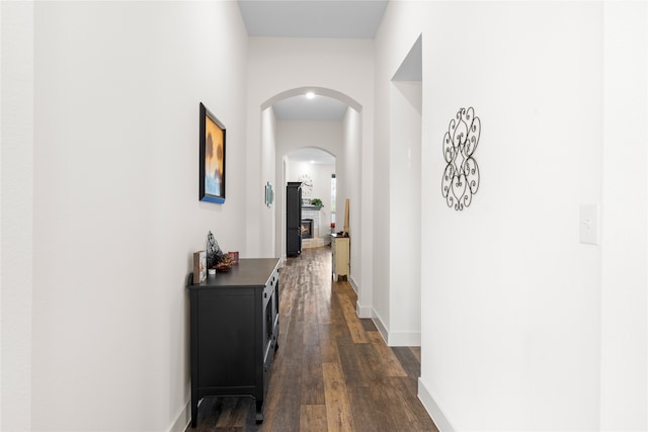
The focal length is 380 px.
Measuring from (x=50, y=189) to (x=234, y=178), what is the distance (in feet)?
8.05

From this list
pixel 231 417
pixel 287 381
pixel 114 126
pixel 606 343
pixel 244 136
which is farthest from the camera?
pixel 244 136

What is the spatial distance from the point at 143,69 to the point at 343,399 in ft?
7.04

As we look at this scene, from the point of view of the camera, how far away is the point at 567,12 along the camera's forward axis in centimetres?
111

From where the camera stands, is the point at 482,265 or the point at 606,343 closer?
the point at 606,343

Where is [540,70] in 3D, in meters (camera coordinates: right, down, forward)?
(0.71, -0.48, 1.23)

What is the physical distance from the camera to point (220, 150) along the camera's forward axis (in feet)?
9.34

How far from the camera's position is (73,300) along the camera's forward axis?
45.9 inches

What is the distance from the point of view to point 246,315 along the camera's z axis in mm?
2117

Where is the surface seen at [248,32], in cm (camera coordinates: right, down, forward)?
(-82, -198, 406)

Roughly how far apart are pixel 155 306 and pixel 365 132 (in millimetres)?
3114

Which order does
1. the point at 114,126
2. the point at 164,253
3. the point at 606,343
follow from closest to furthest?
1. the point at 606,343
2. the point at 114,126
3. the point at 164,253

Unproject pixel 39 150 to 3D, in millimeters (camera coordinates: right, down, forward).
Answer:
(-776, -180, 1026)

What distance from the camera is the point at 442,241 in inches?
83.1

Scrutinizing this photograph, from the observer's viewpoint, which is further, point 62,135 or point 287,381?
point 287,381

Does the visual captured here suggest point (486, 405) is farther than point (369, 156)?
No

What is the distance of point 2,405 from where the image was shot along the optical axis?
747mm

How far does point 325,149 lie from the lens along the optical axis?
26.4 ft

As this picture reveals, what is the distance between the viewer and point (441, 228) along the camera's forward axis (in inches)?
83.9

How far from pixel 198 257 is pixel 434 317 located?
1.41 metres

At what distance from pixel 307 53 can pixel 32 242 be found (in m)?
3.80

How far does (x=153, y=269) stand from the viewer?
1.70m

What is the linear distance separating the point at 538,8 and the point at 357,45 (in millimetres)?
3212
